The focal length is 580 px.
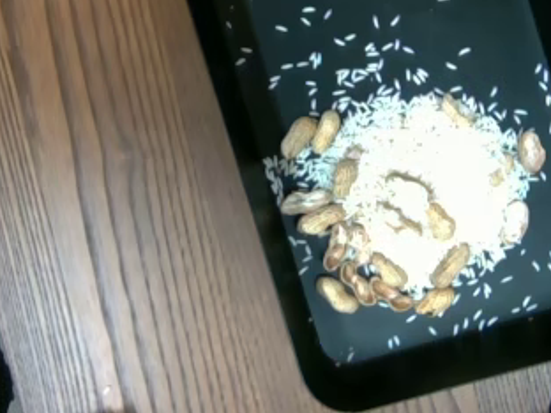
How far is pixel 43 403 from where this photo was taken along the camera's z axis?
35.4 centimetres

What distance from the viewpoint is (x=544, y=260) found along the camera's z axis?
321 millimetres

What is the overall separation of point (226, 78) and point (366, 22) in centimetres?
8.4

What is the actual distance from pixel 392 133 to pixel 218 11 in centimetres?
12.1

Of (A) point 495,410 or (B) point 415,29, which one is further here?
(A) point 495,410

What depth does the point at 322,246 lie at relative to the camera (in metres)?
0.33

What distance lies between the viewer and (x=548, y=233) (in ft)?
1.05

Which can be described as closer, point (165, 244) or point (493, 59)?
point (493, 59)

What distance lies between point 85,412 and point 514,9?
0.34 meters

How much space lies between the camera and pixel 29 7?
0.33m

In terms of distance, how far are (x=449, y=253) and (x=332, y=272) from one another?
65 mm

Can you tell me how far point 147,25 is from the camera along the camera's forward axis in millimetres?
326

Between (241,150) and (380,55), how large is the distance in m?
0.09

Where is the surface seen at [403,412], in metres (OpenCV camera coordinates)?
(0.074, 0.118, 0.337)

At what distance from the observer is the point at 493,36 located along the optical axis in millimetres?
310

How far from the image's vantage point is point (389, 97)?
0.32 metres

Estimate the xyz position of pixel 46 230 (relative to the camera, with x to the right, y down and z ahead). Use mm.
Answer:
(-136, 14, 344)

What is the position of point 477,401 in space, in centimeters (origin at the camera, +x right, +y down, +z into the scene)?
(11.6, 11.1, 33.3)

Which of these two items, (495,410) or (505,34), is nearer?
(505,34)

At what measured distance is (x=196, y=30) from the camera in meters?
0.31

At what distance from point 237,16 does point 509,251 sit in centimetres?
20.2
